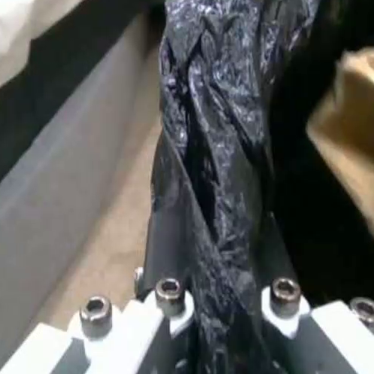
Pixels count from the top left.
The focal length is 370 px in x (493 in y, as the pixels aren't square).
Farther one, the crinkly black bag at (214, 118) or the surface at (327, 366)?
The crinkly black bag at (214, 118).
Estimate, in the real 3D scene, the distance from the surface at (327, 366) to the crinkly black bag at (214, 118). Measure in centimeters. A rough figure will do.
6 centimeters.
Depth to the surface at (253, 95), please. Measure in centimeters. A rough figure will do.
11 centimeters.
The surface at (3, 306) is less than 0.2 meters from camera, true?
No.
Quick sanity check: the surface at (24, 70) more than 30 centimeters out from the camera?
Yes.
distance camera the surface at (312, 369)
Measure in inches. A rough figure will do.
3 inches.
